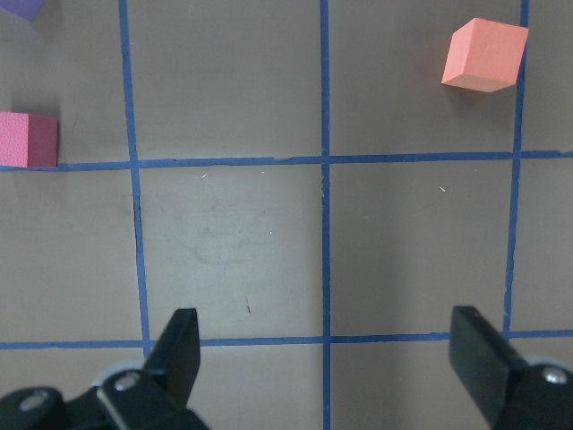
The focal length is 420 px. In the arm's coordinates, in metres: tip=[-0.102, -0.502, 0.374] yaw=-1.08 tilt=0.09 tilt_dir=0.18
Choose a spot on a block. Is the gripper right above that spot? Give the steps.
Block: at (486, 48)
Where the gripper would land: (301, 208)
Gap right in the image ≈ 0.199 m
Gap up in the image ≈ 0.178 m
Image right, in the arm's axes = (cos(yaw), sin(yaw)) = (cos(-1.08), sin(-1.08)) = (0.471, -0.882)
Image up, in the arm's axes = (-sin(yaw), cos(yaw)) = (0.882, 0.471)
Move = gap right × image right + gap up × image up = 0.199 × (0.471, -0.882) + 0.178 × (0.882, 0.471) = (0.251, -0.092) m
New position = tip + move = (-0.102, -0.502) + (0.251, -0.092) = (0.149, -0.594) m
Length of the move = √(0.251² + (-0.092)²) = 0.267 m
Lined up (within 0.02 m)? 0.267 ≥ 0.02, so no
